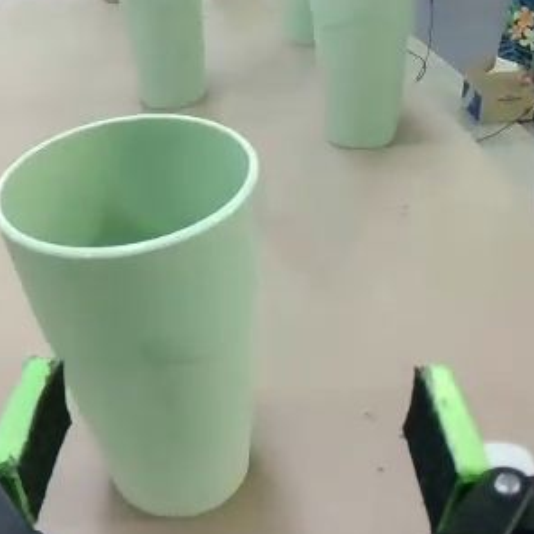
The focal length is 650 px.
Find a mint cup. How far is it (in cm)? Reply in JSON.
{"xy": [125, 217], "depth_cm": 26.4}
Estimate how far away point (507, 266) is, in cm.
38.9
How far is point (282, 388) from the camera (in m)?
0.331
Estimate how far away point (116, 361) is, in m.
0.204
